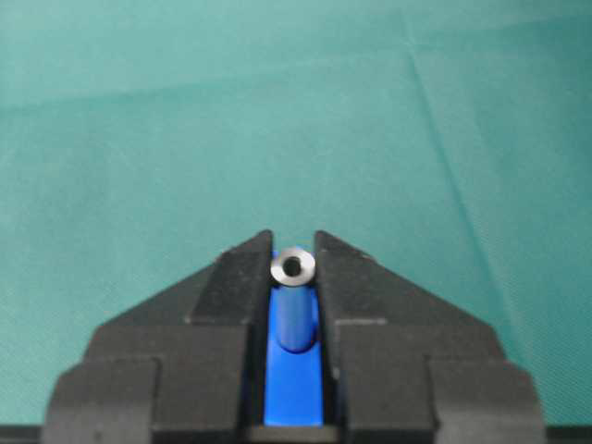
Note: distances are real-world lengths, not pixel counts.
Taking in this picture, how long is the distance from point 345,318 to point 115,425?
4.1cm

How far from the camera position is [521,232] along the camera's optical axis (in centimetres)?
26.4

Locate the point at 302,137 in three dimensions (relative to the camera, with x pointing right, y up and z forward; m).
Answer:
(0.005, 0.046, 0.297)

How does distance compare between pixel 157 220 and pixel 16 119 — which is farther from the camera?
pixel 16 119

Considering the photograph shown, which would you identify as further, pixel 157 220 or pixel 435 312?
pixel 157 220

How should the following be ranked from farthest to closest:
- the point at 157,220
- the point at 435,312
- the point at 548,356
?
the point at 157,220 → the point at 548,356 → the point at 435,312

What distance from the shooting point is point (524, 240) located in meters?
0.262

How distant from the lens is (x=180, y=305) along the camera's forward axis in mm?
102

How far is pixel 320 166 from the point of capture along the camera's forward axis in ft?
0.943

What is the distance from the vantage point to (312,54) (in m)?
0.327

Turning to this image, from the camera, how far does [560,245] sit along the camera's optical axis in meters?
0.260

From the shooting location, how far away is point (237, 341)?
3.65 inches

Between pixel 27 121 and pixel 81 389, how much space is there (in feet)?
0.875

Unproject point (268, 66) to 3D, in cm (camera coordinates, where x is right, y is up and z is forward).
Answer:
(-1.3, 8.9, 32.3)

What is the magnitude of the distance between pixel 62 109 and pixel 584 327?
0.879 feet

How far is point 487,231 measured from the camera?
0.871 ft

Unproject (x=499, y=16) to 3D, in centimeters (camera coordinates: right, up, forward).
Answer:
(11.6, 12.0, 33.6)

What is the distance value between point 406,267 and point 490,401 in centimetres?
18.0

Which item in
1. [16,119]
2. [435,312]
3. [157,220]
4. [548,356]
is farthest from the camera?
[16,119]

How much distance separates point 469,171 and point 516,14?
11.6 cm

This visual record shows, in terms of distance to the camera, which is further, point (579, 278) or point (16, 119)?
point (16, 119)

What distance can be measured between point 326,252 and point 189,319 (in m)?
0.044

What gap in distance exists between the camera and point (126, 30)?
34.2 centimetres
